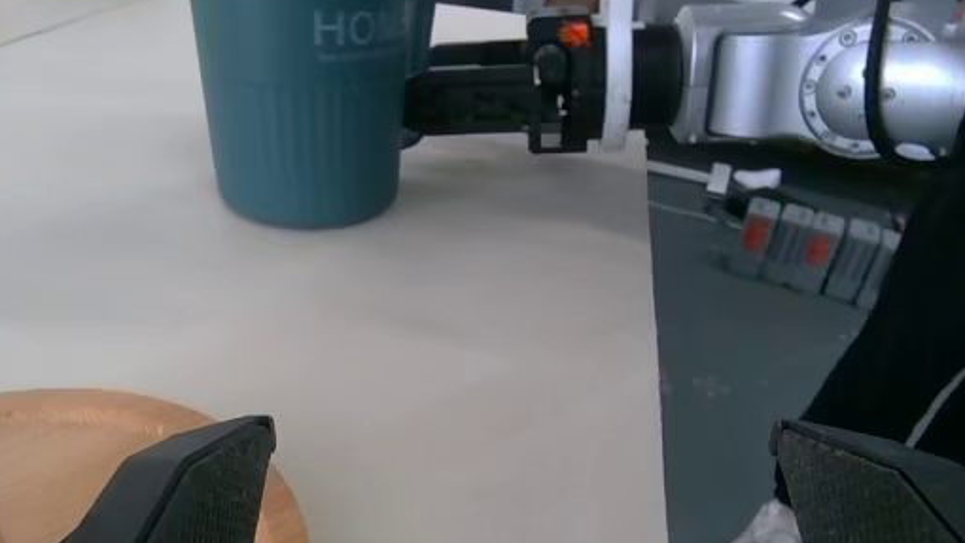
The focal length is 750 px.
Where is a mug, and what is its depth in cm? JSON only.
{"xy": [311, 19], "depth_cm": 23.8}
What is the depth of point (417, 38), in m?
0.299
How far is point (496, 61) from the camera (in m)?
0.336
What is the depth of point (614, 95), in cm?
32.1
